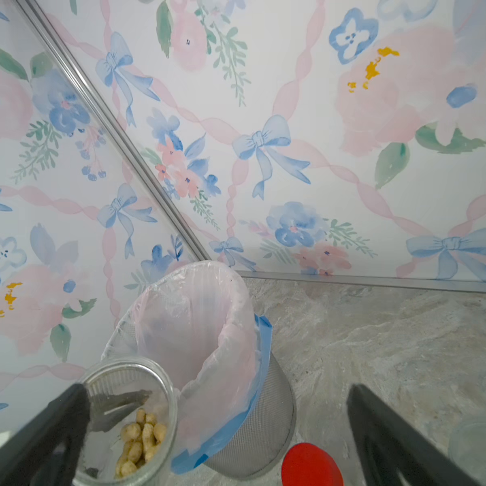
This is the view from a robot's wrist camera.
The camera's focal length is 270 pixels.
From the wrist camera view, how far is the red lid from the fingertips? -> The fingertips are 33.7 centimeters from the red lid.
